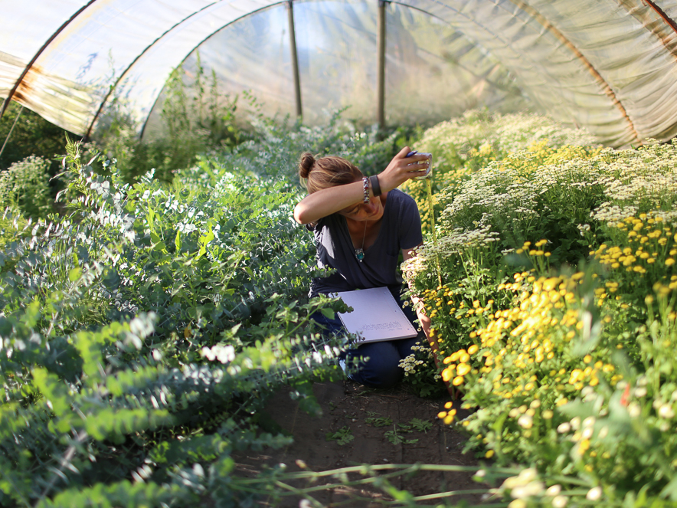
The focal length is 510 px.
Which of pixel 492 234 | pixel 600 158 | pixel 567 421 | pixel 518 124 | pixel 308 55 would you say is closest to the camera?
pixel 567 421

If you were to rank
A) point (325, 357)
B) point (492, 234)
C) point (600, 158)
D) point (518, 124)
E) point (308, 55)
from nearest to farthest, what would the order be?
1. point (325, 357)
2. point (492, 234)
3. point (600, 158)
4. point (518, 124)
5. point (308, 55)

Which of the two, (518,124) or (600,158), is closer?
(600,158)

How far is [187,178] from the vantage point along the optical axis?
4.65 metres

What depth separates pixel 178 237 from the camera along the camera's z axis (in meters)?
2.15

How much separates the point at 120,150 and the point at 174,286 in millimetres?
4796

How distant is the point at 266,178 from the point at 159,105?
4.32 meters

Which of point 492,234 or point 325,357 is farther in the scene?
point 492,234

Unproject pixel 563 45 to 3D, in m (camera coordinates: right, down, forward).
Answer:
(2.39, -2.21, 5.28)

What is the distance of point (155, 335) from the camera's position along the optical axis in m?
2.12

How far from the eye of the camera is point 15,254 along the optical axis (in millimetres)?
2241

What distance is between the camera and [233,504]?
4.69 feet

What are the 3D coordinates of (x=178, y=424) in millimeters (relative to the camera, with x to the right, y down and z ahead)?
(-572, 613, 1838)

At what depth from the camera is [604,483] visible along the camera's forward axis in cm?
125

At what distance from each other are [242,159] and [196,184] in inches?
49.7

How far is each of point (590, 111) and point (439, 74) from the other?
9.74 ft

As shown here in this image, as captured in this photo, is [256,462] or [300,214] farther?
[300,214]

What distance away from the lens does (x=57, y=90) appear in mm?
5968

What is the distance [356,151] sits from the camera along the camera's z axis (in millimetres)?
6195

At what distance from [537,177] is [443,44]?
18.4 feet

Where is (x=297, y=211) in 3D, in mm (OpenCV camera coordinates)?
(-213, -220, 2654)

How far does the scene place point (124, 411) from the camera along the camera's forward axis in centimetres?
124

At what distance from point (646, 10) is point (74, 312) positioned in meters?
4.54
